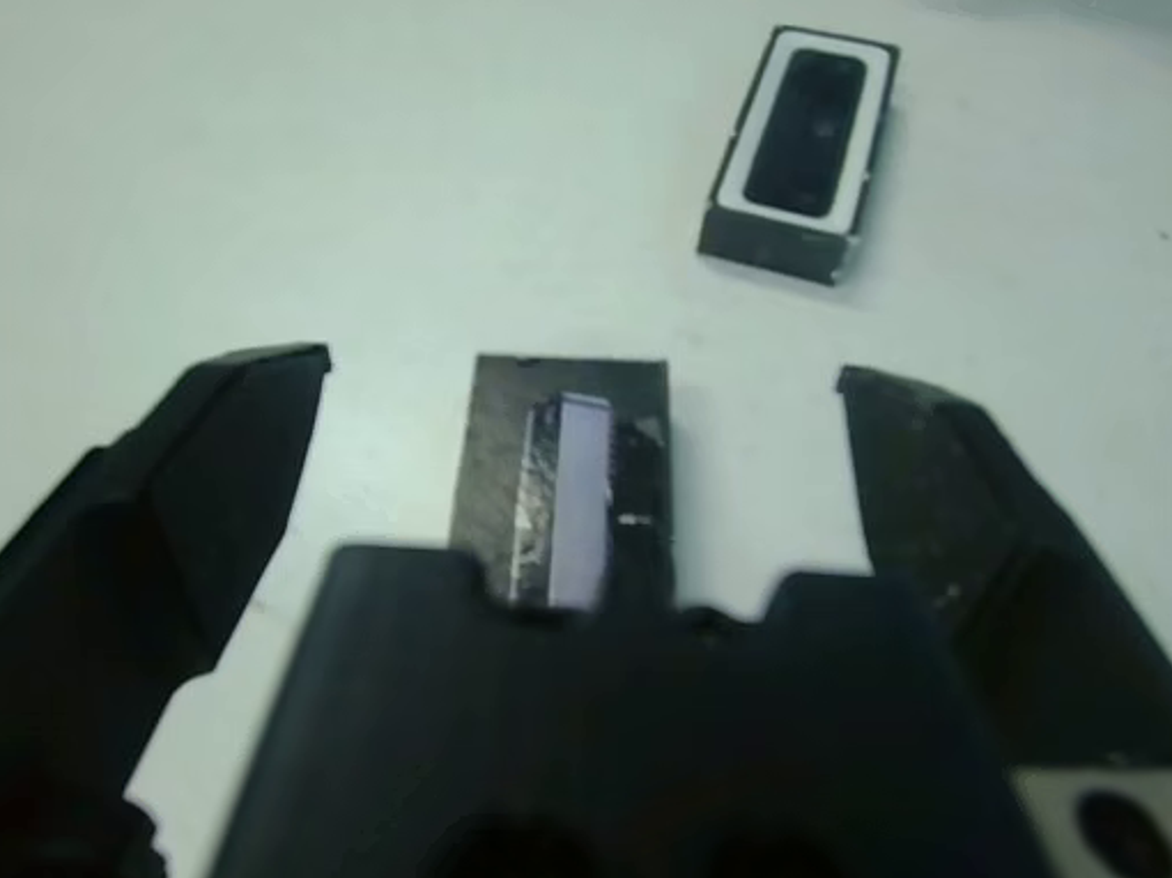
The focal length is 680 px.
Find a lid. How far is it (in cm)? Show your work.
Pixel: (571, 479)
Opposite edges: (459, 481), (668, 486)
Apparent span = √((668 − 459)² + (486 − 481)²) = 209 px
True span ≈ 5.7 cm
Distance = focal length × true span / apparent span = 680 × 5.7 / 209 = 18.5 cm
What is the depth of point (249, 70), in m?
0.316
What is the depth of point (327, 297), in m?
0.248
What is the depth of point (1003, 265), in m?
0.250
